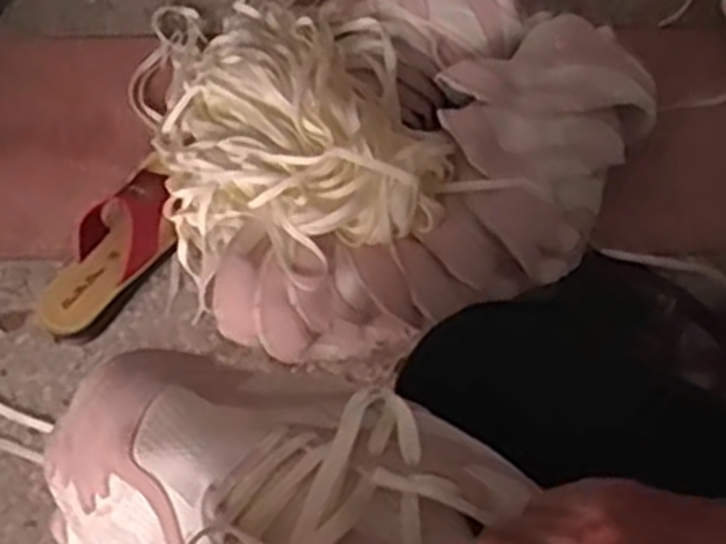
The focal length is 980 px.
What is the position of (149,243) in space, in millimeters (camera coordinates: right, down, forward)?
(-212, -29, 987)

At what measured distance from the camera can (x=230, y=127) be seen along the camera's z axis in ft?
3.05

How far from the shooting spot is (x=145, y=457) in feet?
1.49

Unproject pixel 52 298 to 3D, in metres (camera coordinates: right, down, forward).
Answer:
(-0.307, 0.026, 0.983)

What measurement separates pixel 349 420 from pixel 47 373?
653 mm

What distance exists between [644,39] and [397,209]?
24.20 inches

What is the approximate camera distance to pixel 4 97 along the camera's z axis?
3.840 ft

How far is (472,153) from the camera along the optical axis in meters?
0.86

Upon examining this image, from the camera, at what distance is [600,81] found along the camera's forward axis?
936 mm

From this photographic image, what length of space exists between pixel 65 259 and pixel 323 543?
70.4 cm

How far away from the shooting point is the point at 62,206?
3.556ft

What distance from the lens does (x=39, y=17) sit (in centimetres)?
122.0

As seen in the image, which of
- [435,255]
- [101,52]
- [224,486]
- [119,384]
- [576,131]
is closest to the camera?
[224,486]

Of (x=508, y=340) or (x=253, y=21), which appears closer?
(x=508, y=340)

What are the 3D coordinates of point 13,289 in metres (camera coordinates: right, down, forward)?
(-0.363, 0.017, 1.036)

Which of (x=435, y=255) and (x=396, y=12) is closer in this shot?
(x=435, y=255)

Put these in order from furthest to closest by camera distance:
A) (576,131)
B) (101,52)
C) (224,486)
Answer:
(101,52) > (576,131) > (224,486)

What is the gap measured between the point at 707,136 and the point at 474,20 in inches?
12.83

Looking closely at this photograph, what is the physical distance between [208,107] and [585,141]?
14.99 inches

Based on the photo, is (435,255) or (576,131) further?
(576,131)

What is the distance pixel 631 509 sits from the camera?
0.30 meters

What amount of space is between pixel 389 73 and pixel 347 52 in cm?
4.9

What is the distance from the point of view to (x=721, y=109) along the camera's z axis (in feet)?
3.51
